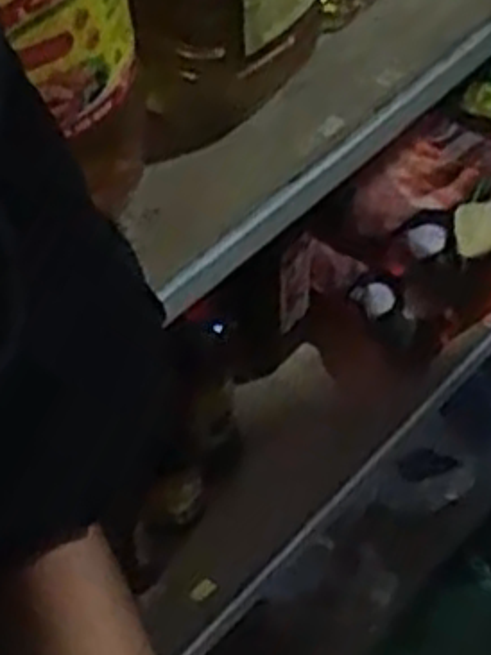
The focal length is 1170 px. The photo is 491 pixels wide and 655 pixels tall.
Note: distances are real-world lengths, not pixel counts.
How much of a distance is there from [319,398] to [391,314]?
0.110 metres

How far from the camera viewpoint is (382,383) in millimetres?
1175

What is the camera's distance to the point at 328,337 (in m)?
1.189

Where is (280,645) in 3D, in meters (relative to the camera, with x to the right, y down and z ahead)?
(0.038, 0.362, 1.385)

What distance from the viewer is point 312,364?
1188mm

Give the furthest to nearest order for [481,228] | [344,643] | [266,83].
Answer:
[344,643] > [481,228] > [266,83]

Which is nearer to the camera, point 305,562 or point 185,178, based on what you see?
point 185,178

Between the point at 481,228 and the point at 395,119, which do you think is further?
the point at 481,228

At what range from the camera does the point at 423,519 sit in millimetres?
1569

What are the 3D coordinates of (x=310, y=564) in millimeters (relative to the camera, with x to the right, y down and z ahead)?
(79, 292, 1495)

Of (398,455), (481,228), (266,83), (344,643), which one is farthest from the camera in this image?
(398,455)

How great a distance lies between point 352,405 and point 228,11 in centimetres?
55.7

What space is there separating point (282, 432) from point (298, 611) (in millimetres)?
308

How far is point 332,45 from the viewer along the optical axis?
35.00 inches

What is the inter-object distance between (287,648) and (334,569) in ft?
0.455

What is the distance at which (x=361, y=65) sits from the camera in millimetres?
869

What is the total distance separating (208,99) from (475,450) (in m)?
0.903

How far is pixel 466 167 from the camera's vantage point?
1.246 metres

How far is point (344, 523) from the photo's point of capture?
5.114 ft

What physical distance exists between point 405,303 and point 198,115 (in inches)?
17.90

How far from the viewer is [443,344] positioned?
46.21 inches

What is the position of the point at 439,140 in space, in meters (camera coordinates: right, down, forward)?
(0.209, -0.202, 1.275)

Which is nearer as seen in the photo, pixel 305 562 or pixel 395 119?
pixel 395 119
